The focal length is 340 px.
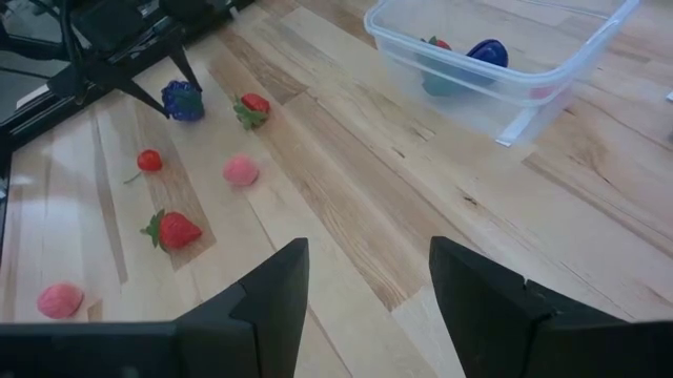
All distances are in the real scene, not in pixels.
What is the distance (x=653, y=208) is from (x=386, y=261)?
0.18 meters

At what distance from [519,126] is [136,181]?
40.5cm

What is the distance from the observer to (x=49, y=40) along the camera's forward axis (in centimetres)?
48.7

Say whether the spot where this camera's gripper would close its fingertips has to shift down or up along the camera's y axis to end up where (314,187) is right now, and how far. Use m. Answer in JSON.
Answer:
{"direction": "up", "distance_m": 0.022}

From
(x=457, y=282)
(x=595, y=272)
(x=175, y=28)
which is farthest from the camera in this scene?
(x=175, y=28)

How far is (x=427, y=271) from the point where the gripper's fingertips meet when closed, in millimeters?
150

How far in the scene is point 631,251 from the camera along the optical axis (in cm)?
21.4

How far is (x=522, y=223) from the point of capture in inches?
9.60

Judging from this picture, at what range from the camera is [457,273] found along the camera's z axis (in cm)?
8.5

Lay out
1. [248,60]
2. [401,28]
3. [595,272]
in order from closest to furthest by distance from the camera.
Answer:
[595,272], [401,28], [248,60]

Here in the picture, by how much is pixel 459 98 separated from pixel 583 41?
0.15 meters

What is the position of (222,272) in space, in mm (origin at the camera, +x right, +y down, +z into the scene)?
(-100, 70, 294)

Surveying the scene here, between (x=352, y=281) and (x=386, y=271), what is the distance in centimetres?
2.6

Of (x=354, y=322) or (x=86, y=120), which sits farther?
(x=86, y=120)

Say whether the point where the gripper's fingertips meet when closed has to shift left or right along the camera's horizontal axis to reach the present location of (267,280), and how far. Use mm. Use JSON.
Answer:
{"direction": "left", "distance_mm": 26}

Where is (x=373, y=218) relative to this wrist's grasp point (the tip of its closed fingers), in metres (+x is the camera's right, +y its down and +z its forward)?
(0.019, 0.004, 0.172)

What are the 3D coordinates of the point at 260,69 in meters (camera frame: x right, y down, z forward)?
(-0.104, -0.163, 0.457)

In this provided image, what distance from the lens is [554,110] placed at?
28.8cm

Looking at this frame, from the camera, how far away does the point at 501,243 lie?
0.24 meters

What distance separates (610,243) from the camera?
220 mm

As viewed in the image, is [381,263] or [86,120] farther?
[86,120]

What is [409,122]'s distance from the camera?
329mm

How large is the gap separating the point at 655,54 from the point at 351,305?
33.3 cm

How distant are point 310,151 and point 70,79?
0.820ft

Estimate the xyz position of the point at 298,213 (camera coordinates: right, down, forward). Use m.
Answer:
(-0.036, 0.020, 0.306)

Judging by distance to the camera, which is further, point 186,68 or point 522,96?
point 186,68

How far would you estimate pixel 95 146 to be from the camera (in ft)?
1.55
